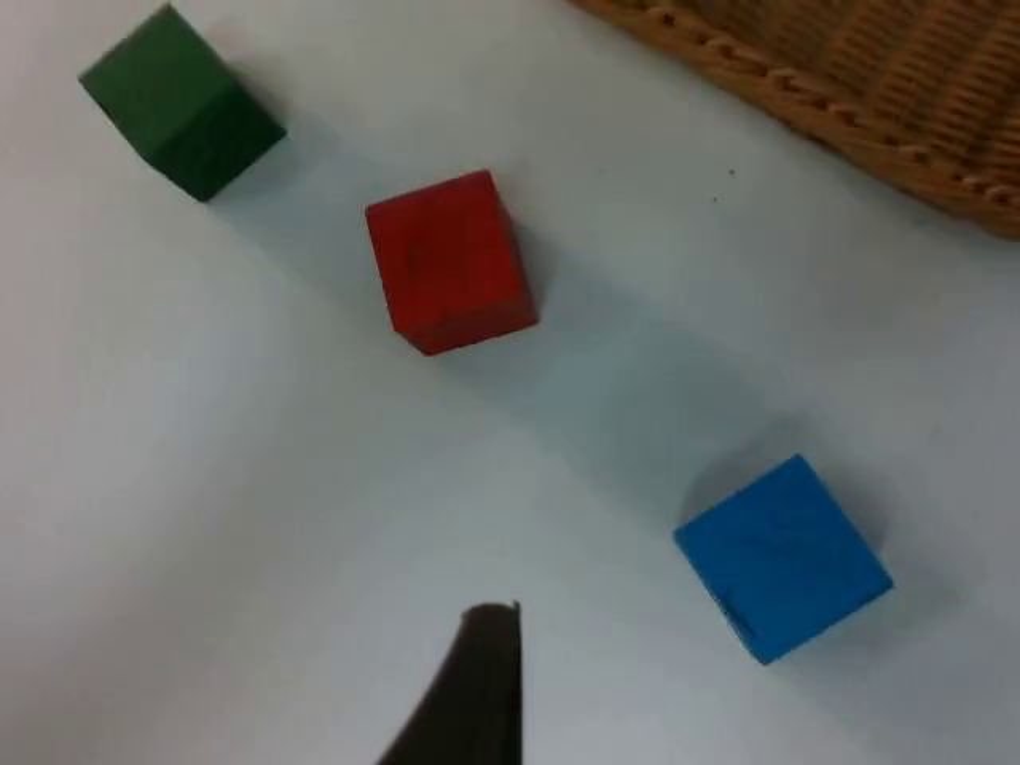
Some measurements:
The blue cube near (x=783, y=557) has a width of 49 millimeters.
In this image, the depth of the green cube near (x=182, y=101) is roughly 372 millimeters.
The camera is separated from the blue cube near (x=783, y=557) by 309 millimeters.
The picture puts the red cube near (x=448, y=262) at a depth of 343 millimeters.
